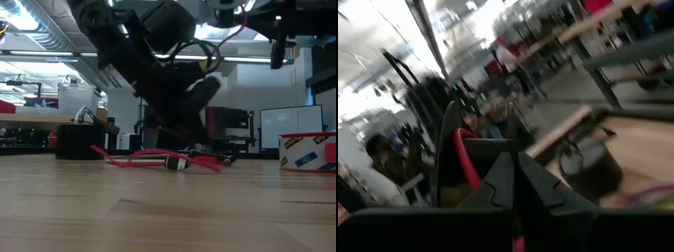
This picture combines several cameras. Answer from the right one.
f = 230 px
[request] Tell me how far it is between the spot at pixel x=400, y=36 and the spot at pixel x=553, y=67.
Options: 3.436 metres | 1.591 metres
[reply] 3.436 metres
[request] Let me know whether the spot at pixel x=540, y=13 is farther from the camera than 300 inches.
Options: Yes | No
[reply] No
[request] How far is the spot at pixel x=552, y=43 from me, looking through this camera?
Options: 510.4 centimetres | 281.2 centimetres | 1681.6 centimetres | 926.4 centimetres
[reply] 510.4 centimetres
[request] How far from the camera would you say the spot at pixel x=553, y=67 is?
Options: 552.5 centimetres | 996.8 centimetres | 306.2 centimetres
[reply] 552.5 centimetres
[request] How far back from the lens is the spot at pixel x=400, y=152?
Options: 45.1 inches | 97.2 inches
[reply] 97.2 inches
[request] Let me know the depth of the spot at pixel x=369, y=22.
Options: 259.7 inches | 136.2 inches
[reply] 136.2 inches
